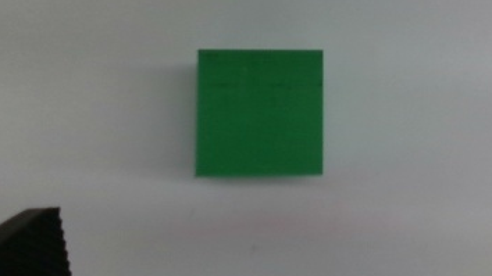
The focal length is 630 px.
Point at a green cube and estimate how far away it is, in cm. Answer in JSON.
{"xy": [259, 133], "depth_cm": 24.7}
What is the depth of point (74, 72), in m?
0.280
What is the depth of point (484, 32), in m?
0.296
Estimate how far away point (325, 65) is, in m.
0.289
